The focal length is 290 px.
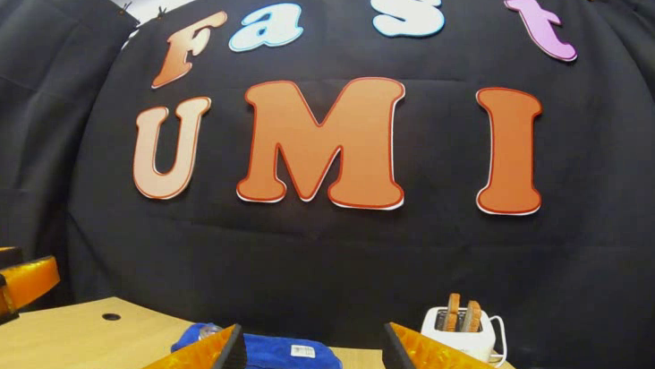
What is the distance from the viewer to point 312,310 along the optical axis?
555 mm

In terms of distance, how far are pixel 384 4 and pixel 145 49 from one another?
89.7 cm

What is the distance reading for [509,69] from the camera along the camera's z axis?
0.506m

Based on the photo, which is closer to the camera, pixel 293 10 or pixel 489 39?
pixel 489 39

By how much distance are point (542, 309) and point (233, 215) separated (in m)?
0.742

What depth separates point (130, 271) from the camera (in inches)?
26.15

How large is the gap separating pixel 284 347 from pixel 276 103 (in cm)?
61.1

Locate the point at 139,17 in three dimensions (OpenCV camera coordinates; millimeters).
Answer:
(-960, -1035, 1007)

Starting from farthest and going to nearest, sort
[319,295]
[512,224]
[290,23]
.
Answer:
[290,23] → [319,295] → [512,224]

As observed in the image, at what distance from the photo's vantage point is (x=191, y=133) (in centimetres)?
67.3

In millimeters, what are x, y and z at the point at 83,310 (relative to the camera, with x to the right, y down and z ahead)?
(-697, 395, 515)

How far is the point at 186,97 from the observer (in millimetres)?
715

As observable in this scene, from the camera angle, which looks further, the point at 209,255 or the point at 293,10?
the point at 293,10

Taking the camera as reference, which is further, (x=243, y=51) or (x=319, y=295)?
(x=243, y=51)

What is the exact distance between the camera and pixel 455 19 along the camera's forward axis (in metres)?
0.556

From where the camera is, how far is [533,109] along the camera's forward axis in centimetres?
48.0

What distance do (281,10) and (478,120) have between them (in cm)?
66.2

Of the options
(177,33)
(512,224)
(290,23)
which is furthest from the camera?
(177,33)

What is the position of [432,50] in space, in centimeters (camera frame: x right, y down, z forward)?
(24.2, -34.9, 55.8)

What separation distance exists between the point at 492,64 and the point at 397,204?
43.2cm

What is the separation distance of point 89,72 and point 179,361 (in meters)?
1.298

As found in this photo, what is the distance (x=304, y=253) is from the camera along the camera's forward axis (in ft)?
1.853

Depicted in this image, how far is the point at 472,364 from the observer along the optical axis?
0.276ft
